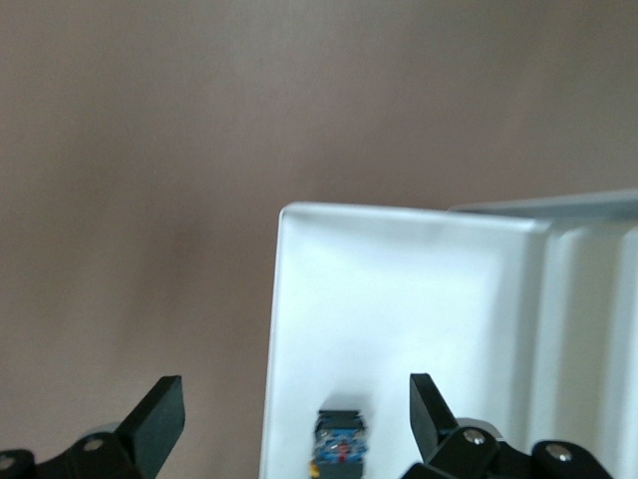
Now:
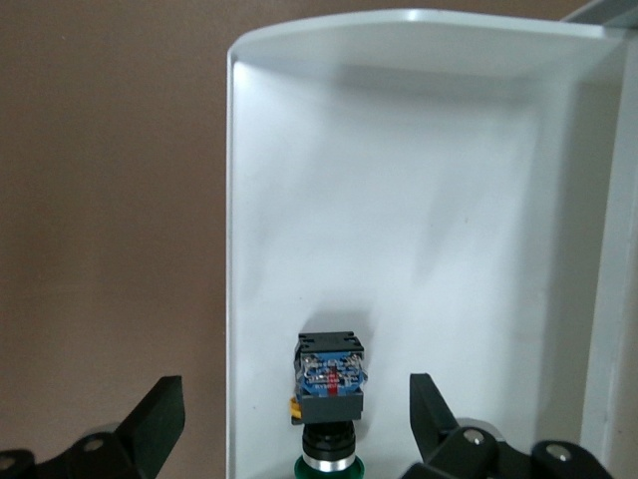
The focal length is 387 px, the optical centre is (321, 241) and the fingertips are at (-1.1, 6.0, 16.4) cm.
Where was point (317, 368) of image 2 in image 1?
[331, 441]
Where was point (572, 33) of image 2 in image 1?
[512, 224]
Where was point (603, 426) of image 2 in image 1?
out of view
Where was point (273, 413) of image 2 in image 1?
[296, 472]
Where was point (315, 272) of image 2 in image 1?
[333, 364]
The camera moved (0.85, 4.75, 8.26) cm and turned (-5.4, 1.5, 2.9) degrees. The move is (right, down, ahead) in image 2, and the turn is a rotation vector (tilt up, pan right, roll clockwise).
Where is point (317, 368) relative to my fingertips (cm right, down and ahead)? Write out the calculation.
Match in image 1: (331, 441)
Lens distortion: small, but the parallax is too slight for a reliable depth
Estimated depth ~ 19.5 cm
Right of the camera = (x - centre x) * depth / focal length = (317 - 321) * 19.5 / 387 = -0.2 cm
Down from the camera = (y - centre y) * depth / focal length = (368 - 241) * 19.5 / 387 = 6.4 cm
Offset = (right, down, depth) - fingertips = (-0.2, 6.4, 19.5) - (-1.1, 6.0, 16.4) = (0.9, 0.4, 3.1) cm
Between the fingers? no
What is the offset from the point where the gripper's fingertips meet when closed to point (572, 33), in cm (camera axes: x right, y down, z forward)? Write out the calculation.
Match in image 1: (512, 224)
Lens distortion: small
Corrected for the turn = (512, 224) rotated by (5.4, -1.5, -2.9) degrees = (499, 178)
Disparity in y = 178 - 33 = 145 px
Pixels from centre = 178 - 241 = -63 px
Depth = (focal length * move down - pixels from centre * move ahead) / disparity = (387 * 4.75 - (-63) * 8.26) / 145 = (1838.25 - (-520.38)) / 145 = 2358.63 / 145 = 16.3 cm
Right of the camera ~ 10.7 cm
Down from the camera ~ -8.9 cm
Offset = (right, down, depth) - fingertips = (10.7, -8.9, 16.3) - (-1.1, 6.0, 16.4) = (11.8, -14.9, -0.1) cm
Between the fingers? no
